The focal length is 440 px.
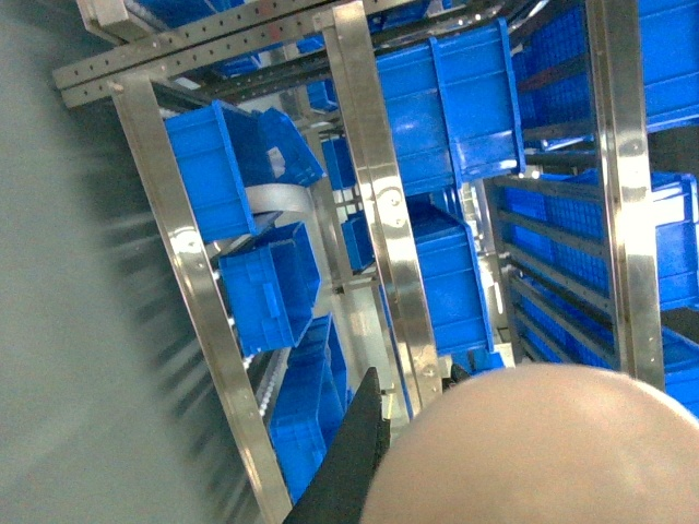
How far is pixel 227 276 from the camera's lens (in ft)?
4.172

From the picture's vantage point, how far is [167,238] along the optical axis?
1113 mm

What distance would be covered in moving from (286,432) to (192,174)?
2.555 feet

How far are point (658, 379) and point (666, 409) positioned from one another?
125.8 centimetres

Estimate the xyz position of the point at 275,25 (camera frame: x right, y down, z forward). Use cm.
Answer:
(-19.9, -58.5, 103.1)

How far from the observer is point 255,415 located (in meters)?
1.238

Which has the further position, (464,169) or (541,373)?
(464,169)

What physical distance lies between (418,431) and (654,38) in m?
1.287

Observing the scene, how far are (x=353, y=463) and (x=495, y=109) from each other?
44.11 inches

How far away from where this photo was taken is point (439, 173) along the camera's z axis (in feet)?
3.577

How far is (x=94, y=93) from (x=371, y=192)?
28.62 inches

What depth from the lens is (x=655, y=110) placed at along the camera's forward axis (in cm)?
104.7

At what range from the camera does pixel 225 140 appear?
1.128 metres

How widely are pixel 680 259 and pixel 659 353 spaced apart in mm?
329

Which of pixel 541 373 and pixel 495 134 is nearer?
pixel 541 373

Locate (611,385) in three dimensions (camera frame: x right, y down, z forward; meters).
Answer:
(0.040, 0.018, 0.070)

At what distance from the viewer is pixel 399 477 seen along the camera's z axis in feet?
0.232

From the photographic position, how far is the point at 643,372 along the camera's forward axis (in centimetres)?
108.0

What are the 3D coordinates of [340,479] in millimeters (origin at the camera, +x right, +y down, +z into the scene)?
(-3, 34, 72)

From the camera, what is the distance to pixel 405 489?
0.068m
